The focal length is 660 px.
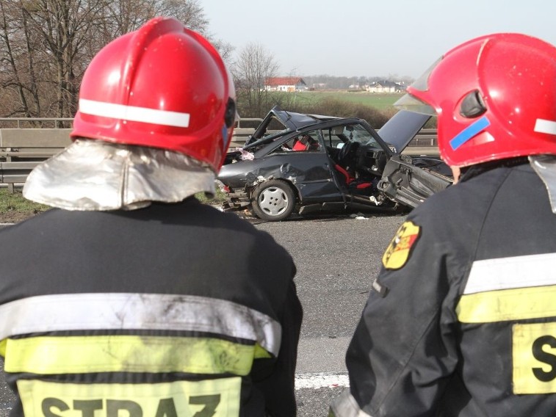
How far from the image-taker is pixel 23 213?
9.89m

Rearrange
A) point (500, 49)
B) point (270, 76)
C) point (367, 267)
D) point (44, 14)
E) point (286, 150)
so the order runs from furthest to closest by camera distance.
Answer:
point (270, 76)
point (44, 14)
point (286, 150)
point (367, 267)
point (500, 49)

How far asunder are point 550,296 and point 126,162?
3.52 ft

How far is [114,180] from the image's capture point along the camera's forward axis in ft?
4.88

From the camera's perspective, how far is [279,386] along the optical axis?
1.78 meters

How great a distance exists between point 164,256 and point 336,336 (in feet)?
11.6

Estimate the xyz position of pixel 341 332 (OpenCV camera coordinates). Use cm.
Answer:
(47, 93, 492)

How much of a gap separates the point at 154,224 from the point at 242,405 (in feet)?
1.59

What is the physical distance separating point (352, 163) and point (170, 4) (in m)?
20.6

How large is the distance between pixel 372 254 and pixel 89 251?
6.07m

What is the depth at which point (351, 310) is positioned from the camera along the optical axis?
542cm

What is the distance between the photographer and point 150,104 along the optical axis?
1.63 metres

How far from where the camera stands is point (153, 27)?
175cm

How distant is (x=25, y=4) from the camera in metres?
24.2

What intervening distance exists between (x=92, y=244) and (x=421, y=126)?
28.6 ft

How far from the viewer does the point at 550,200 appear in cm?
163

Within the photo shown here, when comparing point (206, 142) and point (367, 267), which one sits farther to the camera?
point (367, 267)

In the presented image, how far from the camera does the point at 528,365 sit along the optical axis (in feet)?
5.23

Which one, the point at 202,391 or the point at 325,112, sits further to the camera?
the point at 325,112

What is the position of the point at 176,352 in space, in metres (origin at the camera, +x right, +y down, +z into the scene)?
(-0.22, 0.32, 1.46)

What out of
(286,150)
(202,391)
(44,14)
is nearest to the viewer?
(202,391)

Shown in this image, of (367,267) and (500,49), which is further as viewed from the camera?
(367,267)

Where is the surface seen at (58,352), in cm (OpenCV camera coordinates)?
(-48, 31, 144)
